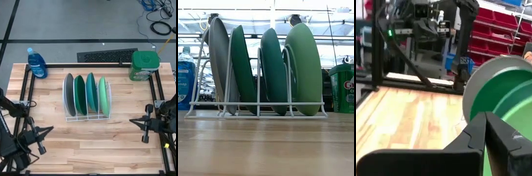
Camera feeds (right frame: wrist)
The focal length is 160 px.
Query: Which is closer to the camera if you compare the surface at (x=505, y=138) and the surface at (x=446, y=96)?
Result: The surface at (x=505, y=138)
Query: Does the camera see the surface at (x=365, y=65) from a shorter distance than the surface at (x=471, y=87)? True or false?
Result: False
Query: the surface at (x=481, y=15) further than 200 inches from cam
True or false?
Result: False
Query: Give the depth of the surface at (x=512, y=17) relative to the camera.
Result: Approx. 128.2 inches
